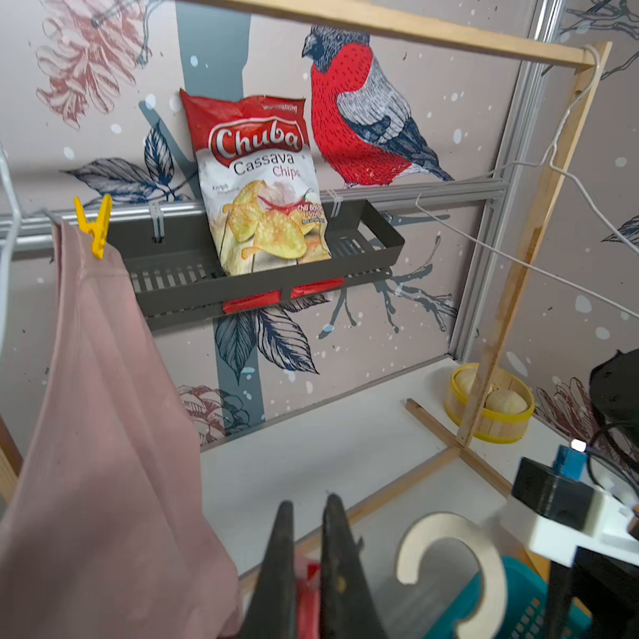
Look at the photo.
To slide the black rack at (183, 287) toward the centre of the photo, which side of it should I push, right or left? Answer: left
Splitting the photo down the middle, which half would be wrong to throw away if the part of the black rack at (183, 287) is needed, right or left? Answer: left
